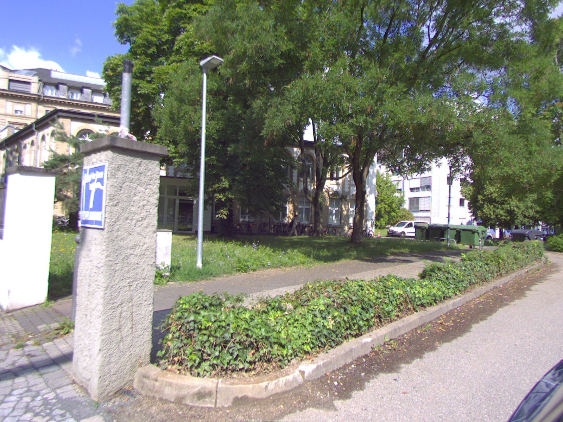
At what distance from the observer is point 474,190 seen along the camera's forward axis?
39160mm

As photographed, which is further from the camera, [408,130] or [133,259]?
[408,130]

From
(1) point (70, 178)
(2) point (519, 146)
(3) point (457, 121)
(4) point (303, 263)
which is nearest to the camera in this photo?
(3) point (457, 121)

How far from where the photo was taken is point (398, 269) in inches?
373

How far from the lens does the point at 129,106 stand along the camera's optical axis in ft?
9.72

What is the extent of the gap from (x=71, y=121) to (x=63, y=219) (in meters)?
8.38

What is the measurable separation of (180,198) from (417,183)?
44679mm

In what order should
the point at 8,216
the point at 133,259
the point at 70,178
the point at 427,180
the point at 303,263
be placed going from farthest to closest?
the point at 427,180, the point at 70,178, the point at 303,263, the point at 133,259, the point at 8,216

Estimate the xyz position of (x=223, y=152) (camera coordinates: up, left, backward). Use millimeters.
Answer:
(2225, 2259, -13619)

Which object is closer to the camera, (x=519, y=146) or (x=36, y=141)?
(x=519, y=146)

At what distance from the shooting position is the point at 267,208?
1535 cm

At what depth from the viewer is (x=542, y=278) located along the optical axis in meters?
10.4

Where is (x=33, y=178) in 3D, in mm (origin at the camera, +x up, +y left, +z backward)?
(444, 3478, -4783)

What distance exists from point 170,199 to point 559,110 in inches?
977

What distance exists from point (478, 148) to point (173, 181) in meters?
19.0

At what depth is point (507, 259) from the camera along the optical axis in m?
9.67

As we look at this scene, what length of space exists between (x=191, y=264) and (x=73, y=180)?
519 inches

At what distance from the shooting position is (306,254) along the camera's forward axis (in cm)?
1139

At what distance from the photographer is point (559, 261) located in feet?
53.7

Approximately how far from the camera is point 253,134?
11.5 meters

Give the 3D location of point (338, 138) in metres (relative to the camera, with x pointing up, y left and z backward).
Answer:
(1.55, -1.27, -7.77)

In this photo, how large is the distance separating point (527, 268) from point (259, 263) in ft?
29.0

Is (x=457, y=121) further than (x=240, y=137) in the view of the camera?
No
